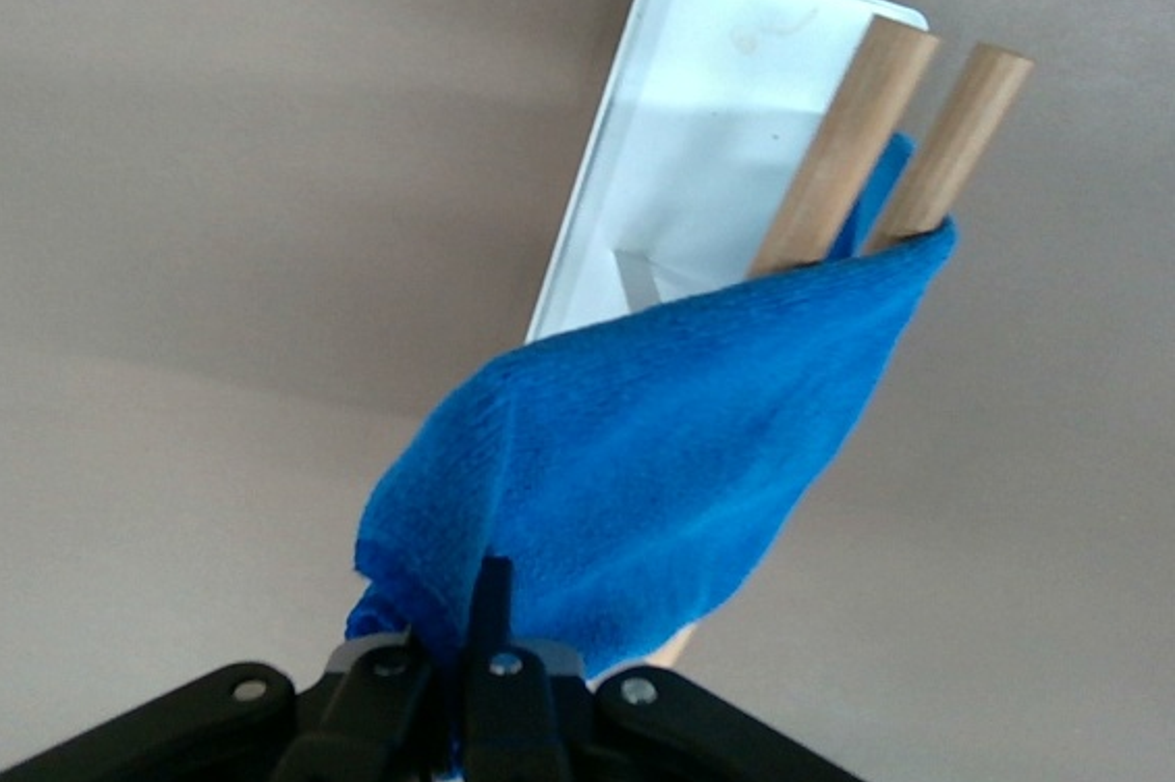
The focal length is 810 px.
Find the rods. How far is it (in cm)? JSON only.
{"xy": [845, 137], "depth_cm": 18.3}
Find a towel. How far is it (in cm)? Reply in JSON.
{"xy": [679, 449], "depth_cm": 18.8}
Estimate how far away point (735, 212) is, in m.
0.318
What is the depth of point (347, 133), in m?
0.305
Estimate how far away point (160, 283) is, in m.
0.331
